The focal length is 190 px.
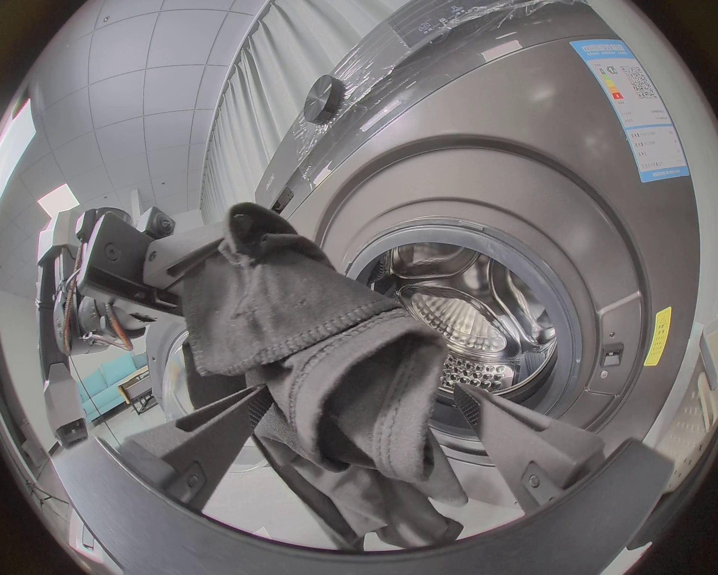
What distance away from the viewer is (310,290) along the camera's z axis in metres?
0.080

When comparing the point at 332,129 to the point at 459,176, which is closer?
the point at 459,176

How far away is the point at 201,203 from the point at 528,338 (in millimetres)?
5055

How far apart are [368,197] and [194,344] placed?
20.4cm

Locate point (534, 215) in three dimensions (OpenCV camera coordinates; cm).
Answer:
(13.1, -5.4, 11.1)

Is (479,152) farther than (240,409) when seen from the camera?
Yes

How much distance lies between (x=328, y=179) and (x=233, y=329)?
20.8 cm

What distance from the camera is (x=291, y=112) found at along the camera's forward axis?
845mm

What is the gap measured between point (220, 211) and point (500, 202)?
3.204 metres

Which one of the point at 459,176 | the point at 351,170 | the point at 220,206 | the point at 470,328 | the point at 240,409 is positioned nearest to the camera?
the point at 240,409

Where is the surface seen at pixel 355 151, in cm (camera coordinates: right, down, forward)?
(-0.5, -14.2, 17.9)

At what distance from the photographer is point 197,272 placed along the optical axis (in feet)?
0.284

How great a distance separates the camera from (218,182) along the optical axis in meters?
2.028

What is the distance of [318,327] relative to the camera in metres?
0.072

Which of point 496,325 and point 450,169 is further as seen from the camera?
point 496,325

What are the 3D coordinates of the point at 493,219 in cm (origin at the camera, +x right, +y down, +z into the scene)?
(10.8, -5.5, 13.5)

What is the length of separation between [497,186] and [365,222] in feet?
0.472

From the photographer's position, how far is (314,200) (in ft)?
0.821

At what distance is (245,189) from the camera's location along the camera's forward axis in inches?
59.04

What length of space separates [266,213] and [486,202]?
159 mm

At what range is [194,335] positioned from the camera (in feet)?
0.246

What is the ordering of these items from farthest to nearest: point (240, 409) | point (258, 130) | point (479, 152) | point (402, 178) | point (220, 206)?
1. point (220, 206)
2. point (258, 130)
3. point (402, 178)
4. point (479, 152)
5. point (240, 409)

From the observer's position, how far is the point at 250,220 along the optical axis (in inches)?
3.38
